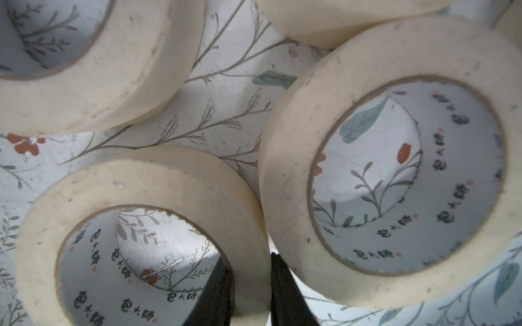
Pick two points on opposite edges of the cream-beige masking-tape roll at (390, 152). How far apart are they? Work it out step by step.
Physical size ~ 11.6 cm
Edges: (390, 22), (390, 308)
Size in pixels = 308 - 22 = 286 px
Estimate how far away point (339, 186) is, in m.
0.11
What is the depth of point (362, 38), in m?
0.07
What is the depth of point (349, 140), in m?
0.11
